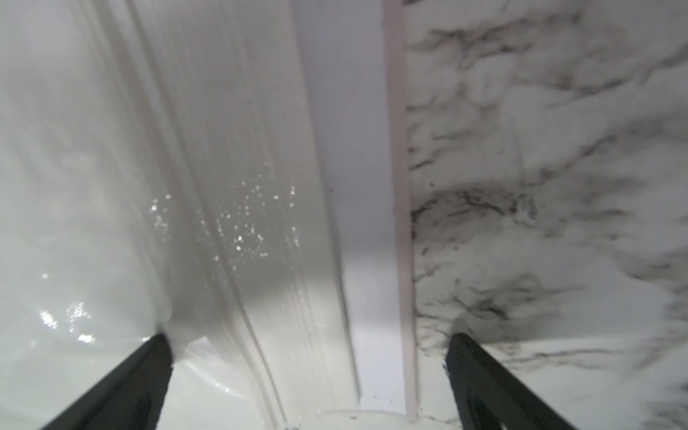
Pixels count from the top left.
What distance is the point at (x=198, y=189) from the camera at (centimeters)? 7.7 centimeters
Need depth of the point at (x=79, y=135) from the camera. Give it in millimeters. 68 millimeters
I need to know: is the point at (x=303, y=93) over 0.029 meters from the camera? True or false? true
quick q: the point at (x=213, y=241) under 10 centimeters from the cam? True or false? true
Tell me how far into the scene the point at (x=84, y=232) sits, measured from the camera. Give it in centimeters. 8.3 centimeters
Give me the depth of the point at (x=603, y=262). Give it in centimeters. 9.0 centimeters
